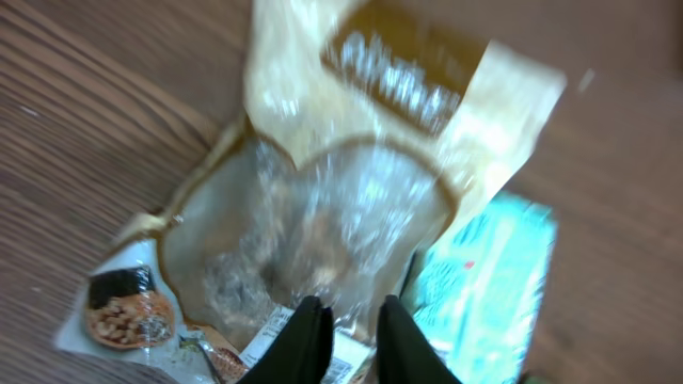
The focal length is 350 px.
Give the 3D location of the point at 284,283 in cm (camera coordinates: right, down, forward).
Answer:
(-2.8, 4.3, 16.6)

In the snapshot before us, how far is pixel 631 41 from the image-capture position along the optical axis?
246 millimetres

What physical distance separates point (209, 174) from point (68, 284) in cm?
8.4

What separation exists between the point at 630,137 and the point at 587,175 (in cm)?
4.7

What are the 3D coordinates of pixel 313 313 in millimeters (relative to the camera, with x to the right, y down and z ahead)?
(-7, 28, 80)

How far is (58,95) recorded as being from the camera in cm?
16.6

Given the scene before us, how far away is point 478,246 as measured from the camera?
183mm

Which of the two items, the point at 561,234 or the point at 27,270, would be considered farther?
the point at 561,234

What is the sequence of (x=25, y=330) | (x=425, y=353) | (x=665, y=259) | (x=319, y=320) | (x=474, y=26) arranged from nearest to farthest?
(x=425, y=353)
(x=319, y=320)
(x=25, y=330)
(x=474, y=26)
(x=665, y=259)

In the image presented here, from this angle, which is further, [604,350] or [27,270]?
[604,350]

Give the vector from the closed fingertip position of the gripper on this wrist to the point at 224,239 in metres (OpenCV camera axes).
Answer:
(-0.057, -0.011, 0.075)

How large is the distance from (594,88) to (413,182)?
170mm

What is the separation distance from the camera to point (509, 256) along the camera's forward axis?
0.185 metres

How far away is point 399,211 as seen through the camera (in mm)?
168

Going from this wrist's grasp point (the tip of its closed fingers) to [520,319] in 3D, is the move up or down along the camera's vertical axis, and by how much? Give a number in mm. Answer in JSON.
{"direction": "down", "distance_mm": 35}

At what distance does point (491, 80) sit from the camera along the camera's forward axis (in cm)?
17.7

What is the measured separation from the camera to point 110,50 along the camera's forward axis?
17.1 cm

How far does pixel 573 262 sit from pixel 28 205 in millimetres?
310

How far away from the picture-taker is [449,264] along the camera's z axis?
18.1 centimetres

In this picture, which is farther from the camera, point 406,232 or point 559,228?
point 559,228

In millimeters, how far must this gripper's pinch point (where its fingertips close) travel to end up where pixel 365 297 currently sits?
75

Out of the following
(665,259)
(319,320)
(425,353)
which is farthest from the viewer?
(665,259)

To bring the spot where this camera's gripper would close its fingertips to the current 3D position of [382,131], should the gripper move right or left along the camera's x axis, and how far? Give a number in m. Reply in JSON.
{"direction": "right", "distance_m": 0.020}

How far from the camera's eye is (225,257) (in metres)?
0.168

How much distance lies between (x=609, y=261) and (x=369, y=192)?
0.619 feet

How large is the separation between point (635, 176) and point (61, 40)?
14.05 inches

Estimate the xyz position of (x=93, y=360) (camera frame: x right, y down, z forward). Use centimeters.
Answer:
(-12.0, 8.1, 16.5)
